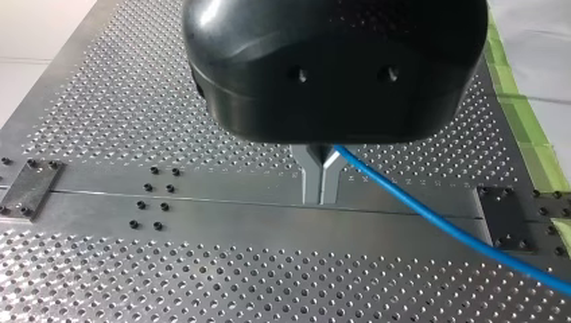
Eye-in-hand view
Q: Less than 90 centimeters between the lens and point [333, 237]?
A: Yep.
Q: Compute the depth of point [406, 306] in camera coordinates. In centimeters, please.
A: 45.7 centimeters.
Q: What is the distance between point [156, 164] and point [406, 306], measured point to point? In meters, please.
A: 0.379 meters.
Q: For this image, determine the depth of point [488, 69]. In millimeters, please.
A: 751 millimeters.
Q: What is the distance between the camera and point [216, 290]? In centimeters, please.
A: 46.5 centimeters.
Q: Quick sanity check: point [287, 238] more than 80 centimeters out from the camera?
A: Nope.
